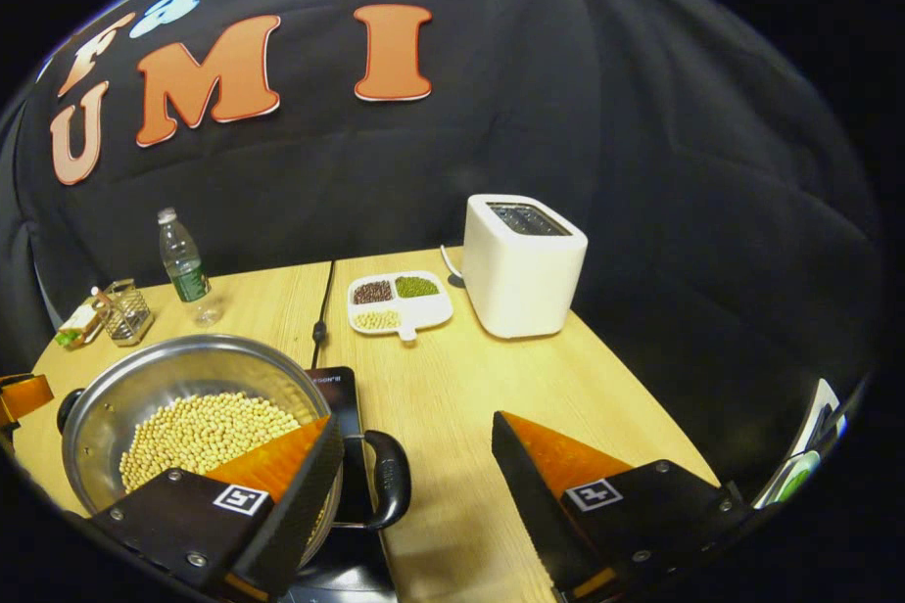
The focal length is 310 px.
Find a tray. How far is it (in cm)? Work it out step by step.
Location: (399, 302)
Edge pixels: (348, 312), (449, 301)
Apparent size = √((449 − 348)² + (312 − 301)²) = 102 px
True size ≈ 15.6 cm
Distance = focal length × true size / apparent size = 310 × 15.6 / 102 = 47.4 cm
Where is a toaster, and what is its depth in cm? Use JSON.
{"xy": [523, 263], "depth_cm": 34.1}
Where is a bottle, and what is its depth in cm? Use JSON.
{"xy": [183, 268], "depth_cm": 40.2}
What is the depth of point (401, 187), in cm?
67.4
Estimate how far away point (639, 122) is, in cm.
52.5
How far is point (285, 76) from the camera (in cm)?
47.1
